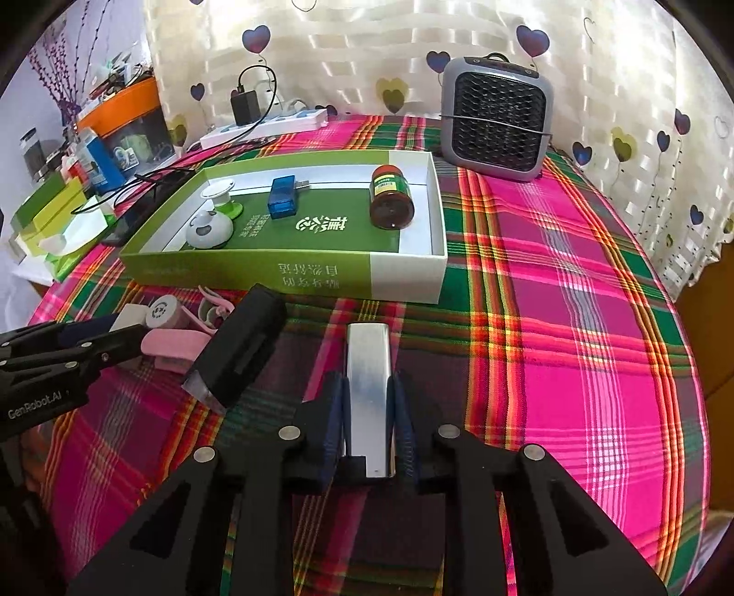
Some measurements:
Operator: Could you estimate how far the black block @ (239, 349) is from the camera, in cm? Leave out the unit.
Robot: 11.7
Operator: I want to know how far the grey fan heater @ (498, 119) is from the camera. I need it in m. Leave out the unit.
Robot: 0.209
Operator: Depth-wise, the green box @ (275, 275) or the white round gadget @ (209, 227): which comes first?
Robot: green box
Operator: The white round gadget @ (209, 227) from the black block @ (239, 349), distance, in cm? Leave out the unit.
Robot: 12.8
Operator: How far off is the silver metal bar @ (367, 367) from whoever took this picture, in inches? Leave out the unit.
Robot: 4.9
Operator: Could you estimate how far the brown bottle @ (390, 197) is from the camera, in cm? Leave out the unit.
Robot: 17.7
